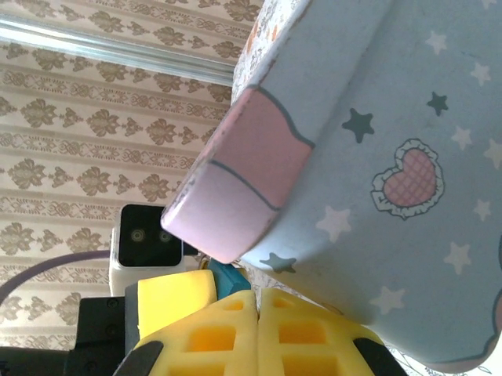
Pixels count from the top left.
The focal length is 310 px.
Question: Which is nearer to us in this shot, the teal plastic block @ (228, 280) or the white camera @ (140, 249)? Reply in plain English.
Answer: The teal plastic block is closest.

